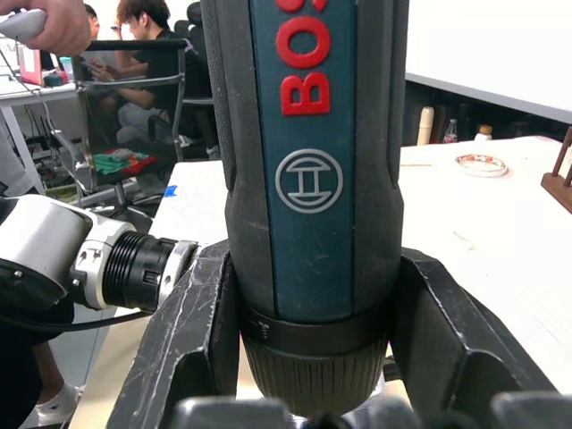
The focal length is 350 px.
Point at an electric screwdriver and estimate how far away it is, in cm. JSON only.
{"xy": [308, 71], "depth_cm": 5.8}
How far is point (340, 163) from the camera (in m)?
0.061
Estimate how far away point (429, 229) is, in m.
0.461
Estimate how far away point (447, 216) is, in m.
0.490
